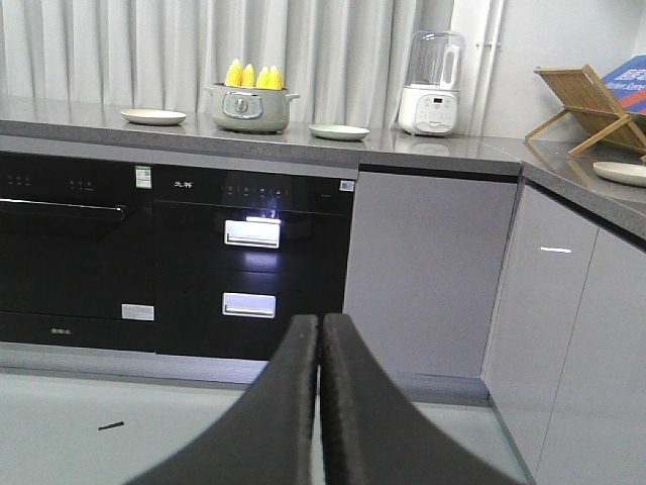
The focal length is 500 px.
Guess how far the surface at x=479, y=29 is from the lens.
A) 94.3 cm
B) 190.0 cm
B
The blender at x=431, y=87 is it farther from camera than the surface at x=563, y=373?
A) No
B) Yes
B
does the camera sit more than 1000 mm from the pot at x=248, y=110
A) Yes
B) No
A
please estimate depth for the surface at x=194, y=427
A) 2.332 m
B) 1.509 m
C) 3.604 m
B
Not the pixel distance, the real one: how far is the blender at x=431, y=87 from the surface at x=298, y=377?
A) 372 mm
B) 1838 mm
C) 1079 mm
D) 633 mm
B
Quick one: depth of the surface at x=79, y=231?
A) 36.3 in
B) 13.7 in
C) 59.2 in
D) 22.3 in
C
